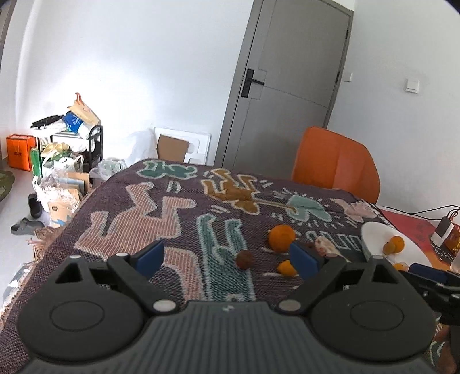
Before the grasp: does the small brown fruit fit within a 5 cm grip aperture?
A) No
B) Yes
B) Yes

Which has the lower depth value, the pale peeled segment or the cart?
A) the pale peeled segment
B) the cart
A) the pale peeled segment

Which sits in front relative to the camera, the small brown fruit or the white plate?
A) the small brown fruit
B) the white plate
A) the small brown fruit

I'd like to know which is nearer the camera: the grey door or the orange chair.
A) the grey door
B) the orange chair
B) the orange chair

